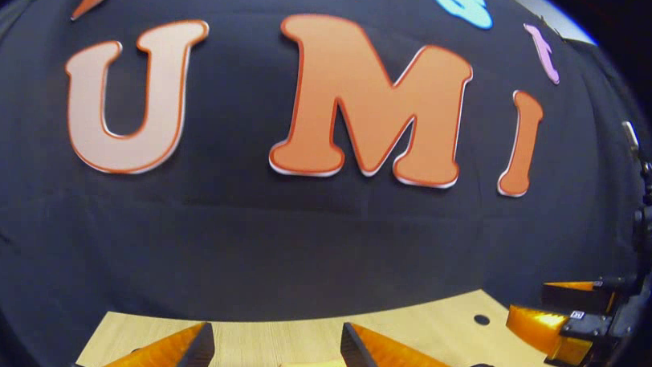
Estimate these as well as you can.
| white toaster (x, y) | not visible |
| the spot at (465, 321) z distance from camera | 53.2 cm |
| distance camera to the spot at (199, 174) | 37.7 cm |
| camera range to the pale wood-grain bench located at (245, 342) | 42.5 cm |
